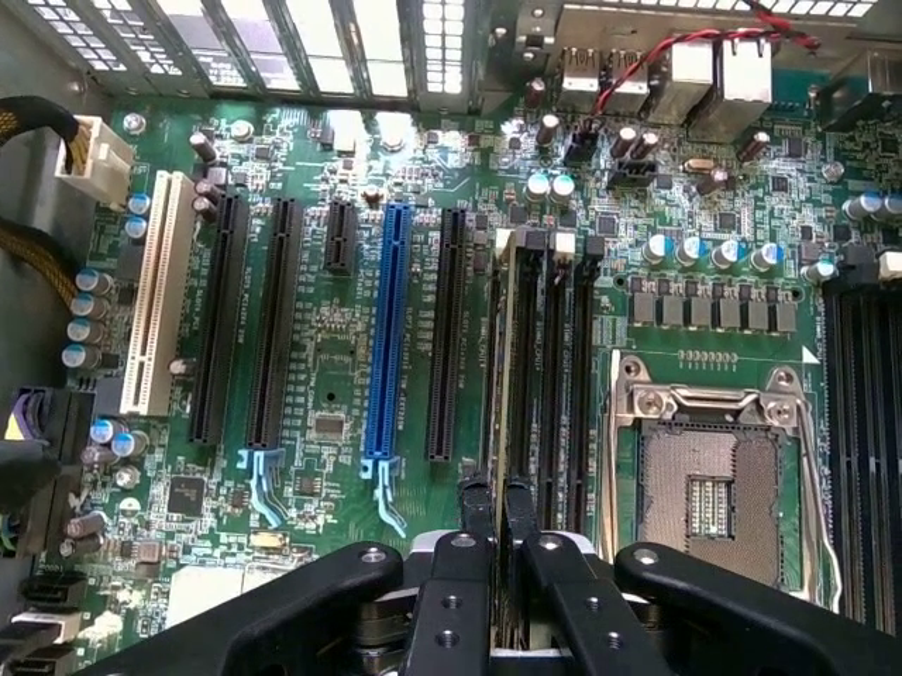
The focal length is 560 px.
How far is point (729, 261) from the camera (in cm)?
20.0
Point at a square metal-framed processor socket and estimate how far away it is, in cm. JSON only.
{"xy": [703, 479], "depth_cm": 19.4}
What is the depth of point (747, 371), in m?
0.201
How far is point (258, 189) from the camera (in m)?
0.210
